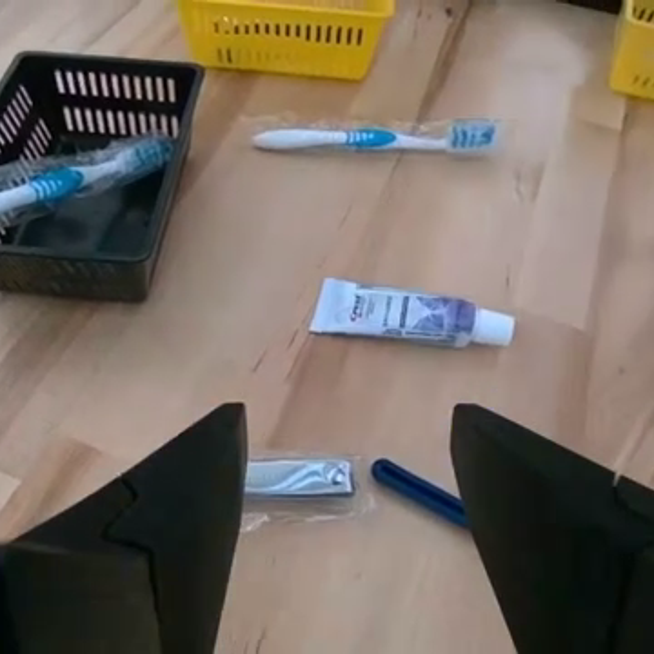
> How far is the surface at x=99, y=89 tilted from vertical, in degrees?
10
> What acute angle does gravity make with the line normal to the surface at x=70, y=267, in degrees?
78
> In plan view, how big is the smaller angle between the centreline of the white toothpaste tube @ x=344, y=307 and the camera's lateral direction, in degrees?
17
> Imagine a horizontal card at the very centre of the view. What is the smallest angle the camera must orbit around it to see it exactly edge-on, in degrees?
55
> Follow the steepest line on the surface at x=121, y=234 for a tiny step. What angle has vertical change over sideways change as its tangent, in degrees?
2
